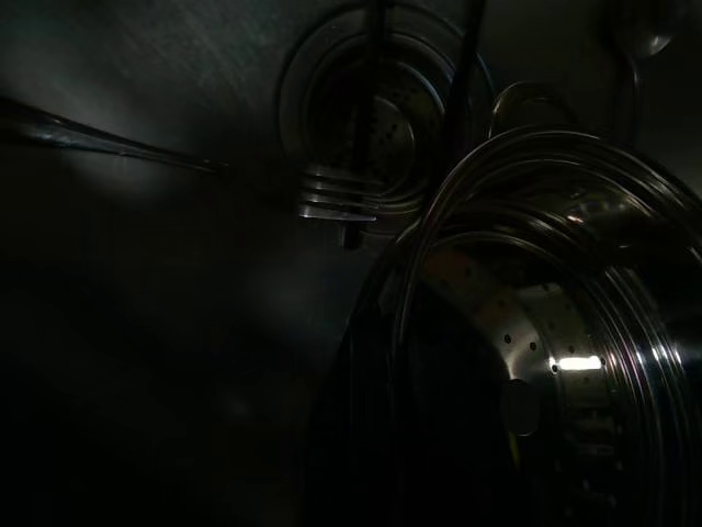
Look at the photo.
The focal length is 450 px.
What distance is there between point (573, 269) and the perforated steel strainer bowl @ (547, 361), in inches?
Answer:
approximately 1.7 inches
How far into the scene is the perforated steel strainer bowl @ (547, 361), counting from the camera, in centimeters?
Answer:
approximately 19.8 centimeters
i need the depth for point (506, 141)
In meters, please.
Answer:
approximately 0.138 meters
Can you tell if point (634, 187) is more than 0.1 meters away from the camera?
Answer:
yep
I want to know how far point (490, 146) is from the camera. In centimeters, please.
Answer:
approximately 13.3 centimeters
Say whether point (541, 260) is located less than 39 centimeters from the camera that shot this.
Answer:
yep
